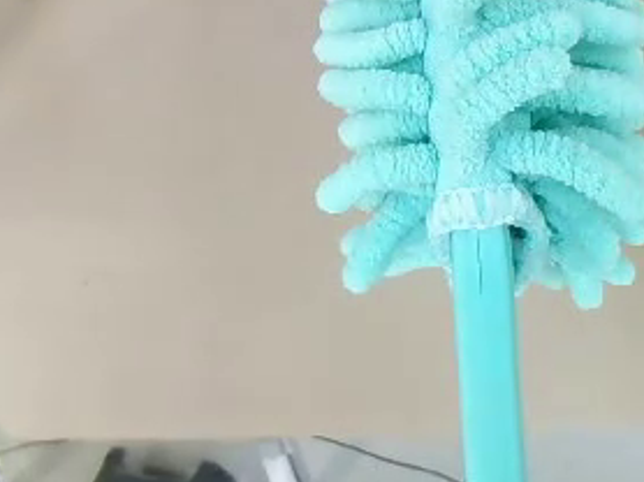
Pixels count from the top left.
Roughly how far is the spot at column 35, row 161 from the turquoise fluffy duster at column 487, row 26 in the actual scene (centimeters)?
45.2 centimeters

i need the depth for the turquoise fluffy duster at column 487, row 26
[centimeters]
13.3 centimeters

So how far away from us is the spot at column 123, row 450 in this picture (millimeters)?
1950 millimeters

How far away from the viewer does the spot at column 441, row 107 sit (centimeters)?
13.3 centimeters

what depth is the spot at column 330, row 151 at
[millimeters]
470 millimeters

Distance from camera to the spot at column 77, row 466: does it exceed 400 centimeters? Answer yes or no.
no

